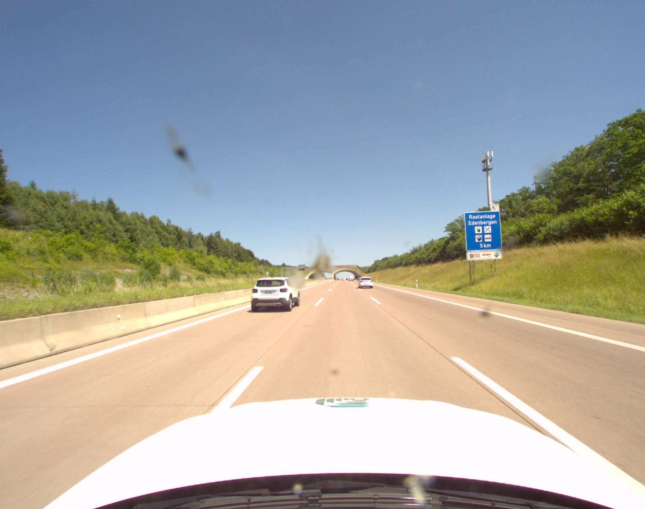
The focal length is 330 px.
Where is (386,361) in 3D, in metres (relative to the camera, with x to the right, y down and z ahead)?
(1.14, 1.89, 5.69)

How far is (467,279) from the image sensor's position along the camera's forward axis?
1335 inches

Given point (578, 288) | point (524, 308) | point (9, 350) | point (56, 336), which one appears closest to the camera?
point (9, 350)

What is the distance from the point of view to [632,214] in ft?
71.0

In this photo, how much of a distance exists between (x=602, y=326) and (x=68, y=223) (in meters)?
89.1

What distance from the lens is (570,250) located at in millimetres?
23937

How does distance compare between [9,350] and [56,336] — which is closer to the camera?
[9,350]

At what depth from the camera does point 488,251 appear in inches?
1171

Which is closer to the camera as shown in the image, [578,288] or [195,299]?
[195,299]

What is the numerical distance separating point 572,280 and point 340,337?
58.4ft

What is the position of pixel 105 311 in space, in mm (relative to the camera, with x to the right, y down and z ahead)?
(-5687, 1501, 8894)

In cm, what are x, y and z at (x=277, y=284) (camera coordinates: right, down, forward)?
(-172, 121, 1301)

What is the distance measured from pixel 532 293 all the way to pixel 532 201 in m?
63.3

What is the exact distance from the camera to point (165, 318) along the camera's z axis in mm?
11501

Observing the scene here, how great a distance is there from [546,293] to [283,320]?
51.3 ft

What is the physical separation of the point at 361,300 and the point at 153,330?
12.6m

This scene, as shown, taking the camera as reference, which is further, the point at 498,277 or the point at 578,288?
the point at 498,277

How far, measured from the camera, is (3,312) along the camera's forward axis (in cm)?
661

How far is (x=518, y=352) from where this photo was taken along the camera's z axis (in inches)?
237

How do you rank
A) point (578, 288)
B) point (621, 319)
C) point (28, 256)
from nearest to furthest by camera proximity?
1. point (621, 319)
2. point (578, 288)
3. point (28, 256)

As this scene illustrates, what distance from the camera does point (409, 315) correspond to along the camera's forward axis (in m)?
12.2

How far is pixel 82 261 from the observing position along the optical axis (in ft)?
166

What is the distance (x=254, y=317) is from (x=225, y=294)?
18.7ft
